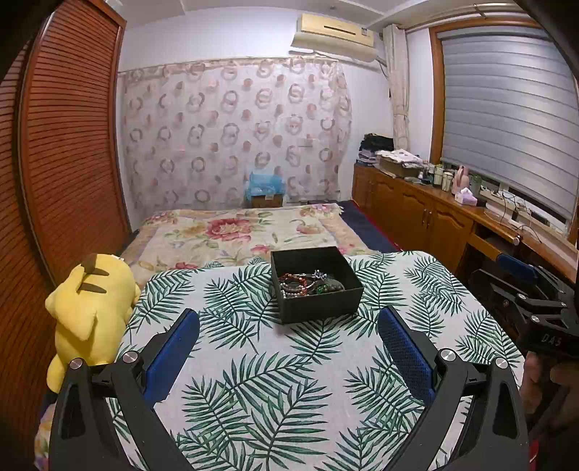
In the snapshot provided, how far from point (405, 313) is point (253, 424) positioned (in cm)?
29.9

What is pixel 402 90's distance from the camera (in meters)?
1.59

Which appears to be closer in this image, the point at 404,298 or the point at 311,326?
the point at 311,326

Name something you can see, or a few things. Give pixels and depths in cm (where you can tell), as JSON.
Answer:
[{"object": "jewelry", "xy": [308, 283], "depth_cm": 37.4}, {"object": "black box", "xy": [318, 304], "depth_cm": 31.8}, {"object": "floral blanket", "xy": [239, 232], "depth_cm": 122.8}, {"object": "yellow plush toy", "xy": [91, 308]}]

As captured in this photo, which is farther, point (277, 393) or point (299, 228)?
point (299, 228)

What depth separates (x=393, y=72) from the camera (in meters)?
1.55

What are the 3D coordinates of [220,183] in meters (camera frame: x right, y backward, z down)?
(-0.663, -2.044, -0.613)

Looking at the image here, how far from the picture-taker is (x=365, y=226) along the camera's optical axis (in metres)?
1.32

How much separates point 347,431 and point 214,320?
0.25 metres

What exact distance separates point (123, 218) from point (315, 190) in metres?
1.81

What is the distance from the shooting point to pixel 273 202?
1994 millimetres

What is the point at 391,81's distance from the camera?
5.362ft

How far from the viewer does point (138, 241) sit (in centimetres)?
102.0

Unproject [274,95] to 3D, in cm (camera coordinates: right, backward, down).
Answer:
(-13.9, -175.3, -142.9)

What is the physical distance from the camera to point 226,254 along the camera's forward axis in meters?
1.01

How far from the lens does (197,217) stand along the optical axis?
136.5 centimetres

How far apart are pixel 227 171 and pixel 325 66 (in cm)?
146.8

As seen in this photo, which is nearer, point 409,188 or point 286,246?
point 286,246
